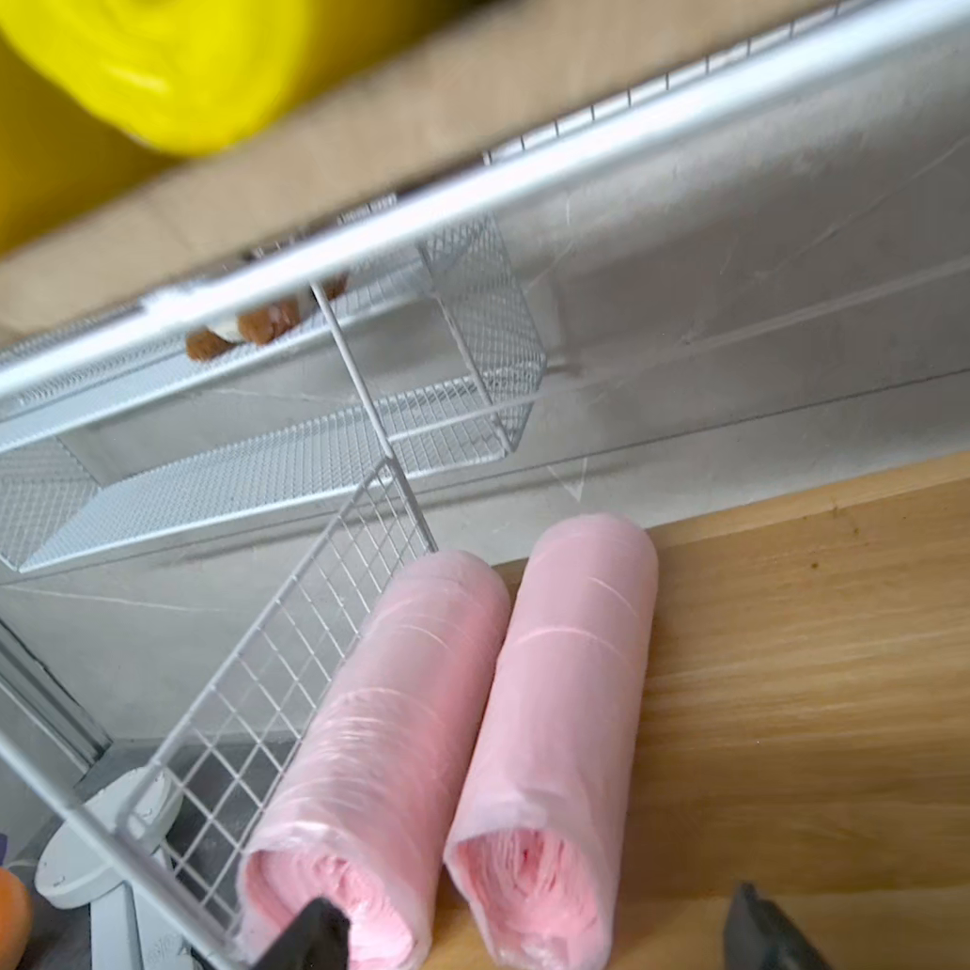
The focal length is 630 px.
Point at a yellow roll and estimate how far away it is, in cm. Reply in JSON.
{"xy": [189, 72], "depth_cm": 6.4}
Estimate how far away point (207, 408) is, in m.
0.501
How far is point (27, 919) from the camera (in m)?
0.551
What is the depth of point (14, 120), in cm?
7.7
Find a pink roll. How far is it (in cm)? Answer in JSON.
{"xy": [553, 914], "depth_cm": 15.4}
